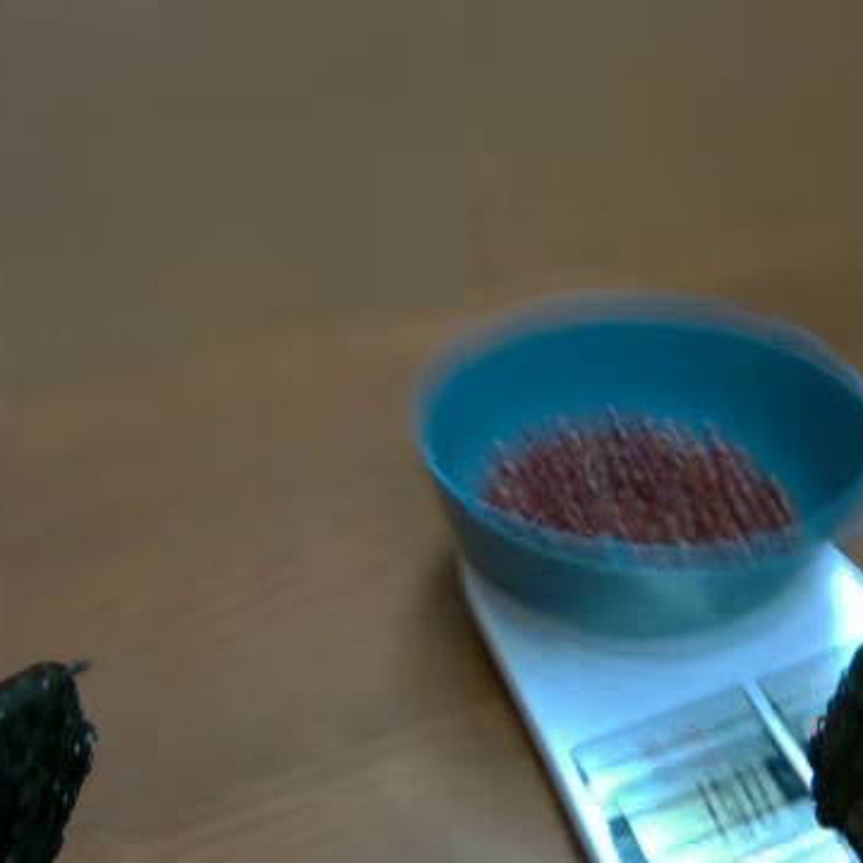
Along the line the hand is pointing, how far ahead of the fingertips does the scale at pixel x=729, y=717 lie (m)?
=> About 0.131 m along the axis.
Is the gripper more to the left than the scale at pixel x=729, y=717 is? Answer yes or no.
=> Yes.
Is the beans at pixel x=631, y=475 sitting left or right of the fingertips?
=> right
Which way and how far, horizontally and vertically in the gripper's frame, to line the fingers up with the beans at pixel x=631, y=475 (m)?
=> Move the gripper 0.072 m right and 0.093 m down.
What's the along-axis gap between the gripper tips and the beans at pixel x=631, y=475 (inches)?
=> 8.9 in more.
